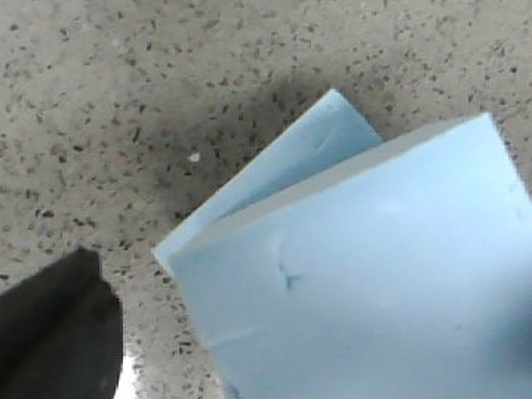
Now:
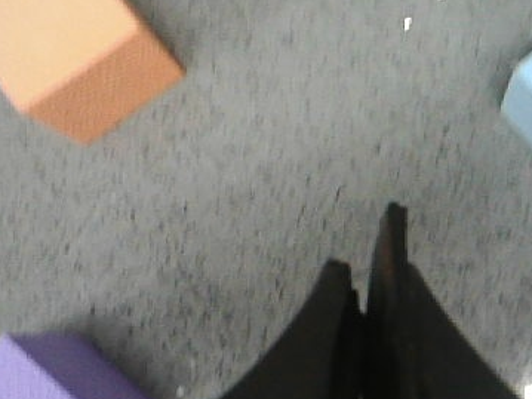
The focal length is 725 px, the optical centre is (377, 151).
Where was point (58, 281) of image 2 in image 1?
out of view
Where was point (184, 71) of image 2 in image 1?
out of view
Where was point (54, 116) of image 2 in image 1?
out of view
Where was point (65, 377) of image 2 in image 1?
out of view
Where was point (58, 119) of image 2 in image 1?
out of view
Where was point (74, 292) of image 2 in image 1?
out of view
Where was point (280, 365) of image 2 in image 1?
on the gripper
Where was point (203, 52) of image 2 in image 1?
out of view
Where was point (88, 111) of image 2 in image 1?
out of view
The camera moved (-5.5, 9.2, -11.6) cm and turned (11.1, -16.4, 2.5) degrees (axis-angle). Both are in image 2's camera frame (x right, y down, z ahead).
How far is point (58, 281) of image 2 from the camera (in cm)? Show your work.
In image 1: out of view, so can't triangulate
Estimated depth ≈ 33.1 cm
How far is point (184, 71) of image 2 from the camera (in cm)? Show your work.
In image 1: out of view, so can't triangulate
Estimated depth ≈ 35.3 cm
